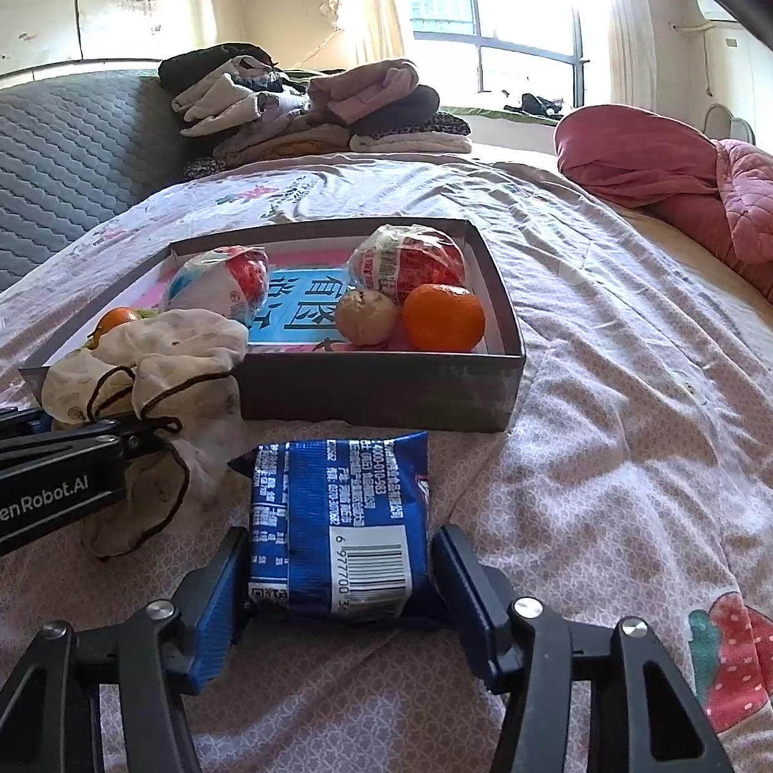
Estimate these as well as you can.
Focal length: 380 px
### The blue packet at column 344, row 517 is how far from the camera (m)? Just the number.
0.107

### How wide do my fingers need to spread to hold the blue packet at column 344, row 517 (m)? Just the number.
0.051

